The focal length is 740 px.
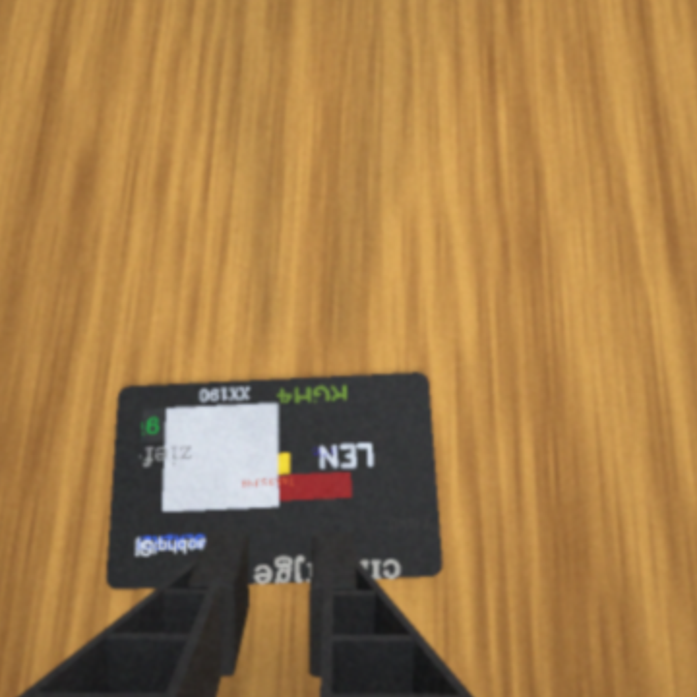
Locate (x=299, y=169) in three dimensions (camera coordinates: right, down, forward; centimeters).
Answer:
(-1.5, -5.5, 22.7)

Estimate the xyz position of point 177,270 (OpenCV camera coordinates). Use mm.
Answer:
(-50, -23, 218)

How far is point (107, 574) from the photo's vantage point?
0.190 meters

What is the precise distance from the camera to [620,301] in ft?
0.687

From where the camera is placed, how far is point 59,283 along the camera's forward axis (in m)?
0.218

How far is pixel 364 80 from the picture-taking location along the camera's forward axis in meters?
0.237

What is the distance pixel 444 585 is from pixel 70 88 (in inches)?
7.52

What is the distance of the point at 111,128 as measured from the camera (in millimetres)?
235

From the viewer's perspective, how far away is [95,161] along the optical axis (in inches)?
9.10

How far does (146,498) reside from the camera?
0.196m

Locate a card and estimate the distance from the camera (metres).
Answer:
(273, 475), 0.196 metres

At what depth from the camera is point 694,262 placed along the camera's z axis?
212 mm

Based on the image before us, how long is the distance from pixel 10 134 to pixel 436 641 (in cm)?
19.7
